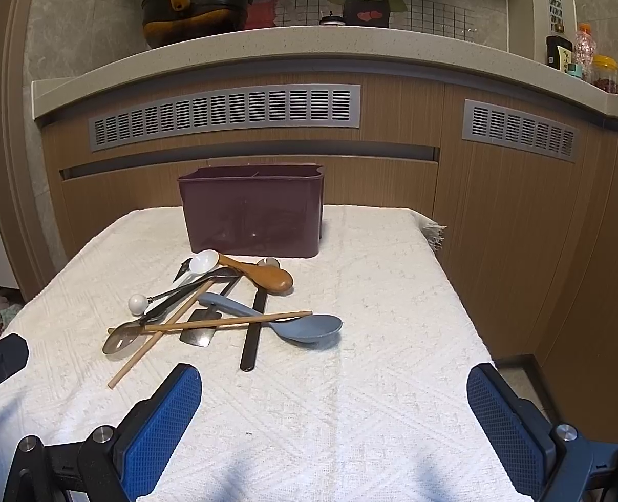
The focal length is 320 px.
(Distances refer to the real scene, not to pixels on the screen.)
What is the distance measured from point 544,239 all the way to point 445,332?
52.2cm

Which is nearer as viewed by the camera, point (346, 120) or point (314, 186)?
point (314, 186)

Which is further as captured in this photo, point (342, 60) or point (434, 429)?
point (342, 60)

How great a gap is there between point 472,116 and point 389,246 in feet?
1.04

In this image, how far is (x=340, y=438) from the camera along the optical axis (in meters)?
0.18

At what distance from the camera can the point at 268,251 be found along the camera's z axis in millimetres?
403

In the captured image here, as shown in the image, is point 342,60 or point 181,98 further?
point 181,98

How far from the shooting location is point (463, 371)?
0.22 meters

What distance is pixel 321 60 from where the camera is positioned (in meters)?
0.48

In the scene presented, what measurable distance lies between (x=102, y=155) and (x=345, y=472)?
29.30 inches

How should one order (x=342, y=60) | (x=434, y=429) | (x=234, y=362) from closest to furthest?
(x=434, y=429), (x=234, y=362), (x=342, y=60)

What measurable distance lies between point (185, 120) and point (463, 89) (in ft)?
1.72

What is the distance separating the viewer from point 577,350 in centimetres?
53.8

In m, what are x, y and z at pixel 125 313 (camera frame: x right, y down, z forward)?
(-0.202, 0.064, 0.297)

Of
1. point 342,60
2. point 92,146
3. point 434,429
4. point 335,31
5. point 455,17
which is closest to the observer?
point 434,429

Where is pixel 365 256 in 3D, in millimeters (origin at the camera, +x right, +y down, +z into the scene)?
(73, 7, 403)

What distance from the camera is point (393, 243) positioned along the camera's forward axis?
1.422 ft

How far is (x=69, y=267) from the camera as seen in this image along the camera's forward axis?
1.279ft

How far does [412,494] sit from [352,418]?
6.9 centimetres

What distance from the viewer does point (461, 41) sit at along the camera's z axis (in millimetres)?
411

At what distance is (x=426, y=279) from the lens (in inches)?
13.69

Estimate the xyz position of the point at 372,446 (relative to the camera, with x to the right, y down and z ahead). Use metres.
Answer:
(0.039, 0.124, 0.170)

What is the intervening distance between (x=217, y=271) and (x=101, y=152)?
19.51 inches
